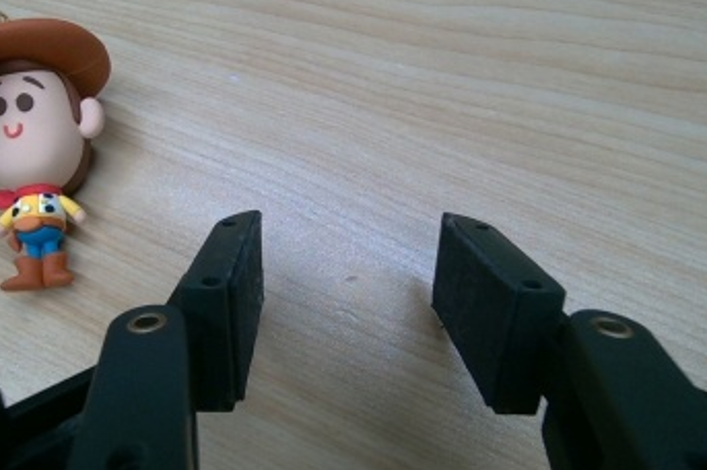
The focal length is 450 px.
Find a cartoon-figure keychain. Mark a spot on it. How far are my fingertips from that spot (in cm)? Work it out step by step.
Where the fingertips would meet: at (348, 258), depth ≈ 11.2 cm
Cartoon-figure keychain: at (36, 62), depth ≈ 11.9 cm
Forward = object depth − fingertip depth = 11.9 − 11.2 = 0.7 cm
Right of the fingertips ≈ -8.3 cm
Down from the fingertips ≈ -5.2 cm
Total distance = √(forward² + right² + down²) = √(0.7² + (-8.3)² + (-5.2)²) = 9.8 cm
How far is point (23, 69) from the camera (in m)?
0.117
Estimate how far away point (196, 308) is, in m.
0.069
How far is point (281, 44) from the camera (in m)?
0.153
